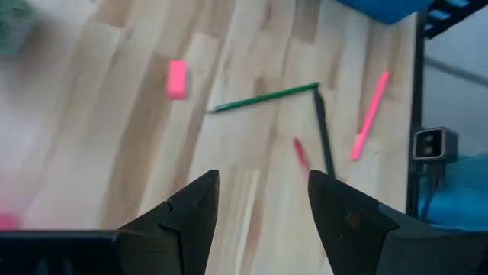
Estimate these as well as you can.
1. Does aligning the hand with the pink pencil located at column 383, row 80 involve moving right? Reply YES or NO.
YES.
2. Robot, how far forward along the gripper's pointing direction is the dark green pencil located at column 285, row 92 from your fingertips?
Roughly 0.255 meters.
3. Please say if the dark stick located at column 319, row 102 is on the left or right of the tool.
The dark stick located at column 319, row 102? right.
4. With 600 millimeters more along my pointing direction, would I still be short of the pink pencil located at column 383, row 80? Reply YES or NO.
NO.
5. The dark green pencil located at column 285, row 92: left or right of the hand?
Right, judging by the image.
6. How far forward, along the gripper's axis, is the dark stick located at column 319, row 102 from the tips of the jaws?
Around 0.259 meters forward.
